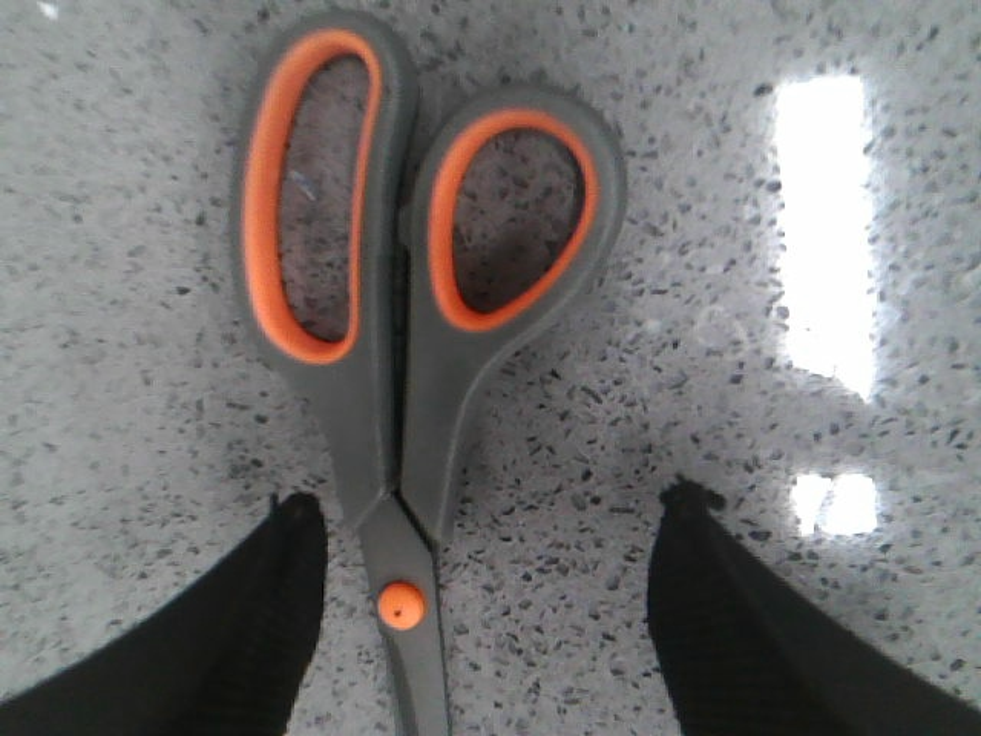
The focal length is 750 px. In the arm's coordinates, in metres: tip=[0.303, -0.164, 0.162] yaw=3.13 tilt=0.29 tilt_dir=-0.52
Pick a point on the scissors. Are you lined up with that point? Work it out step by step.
Scissors: at (393, 420)
Going straight down, the gripper lands at: (538, 452)
Offset right in the picture ≈ -0.030 m
Offset up in the picture ≈ 0.006 m
Picture right, in the arm's axes = (cos(yaw), sin(yaw)) = (cos(3.13), sin(3.13)) = (-1.000, 0.012)
Picture up, in the arm's axes = (-sin(yaw), cos(yaw)) = (-0.012, -1.000)
Move = offset right × picture right + offset up × picture up = -0.030 × (-1.000, 0.012) + 0.006 × (-0.012, -1.000) = (0.030, -0.006) m
Target = tip + move = (0.303, -0.164) + (0.030, -0.006) = (0.333, -0.170) m
Length of the move = √(0.030² + (-0.006)²) = 0.031 m
Lined up (within 0.02 m)? 0.031 ≥ 0.02, so no
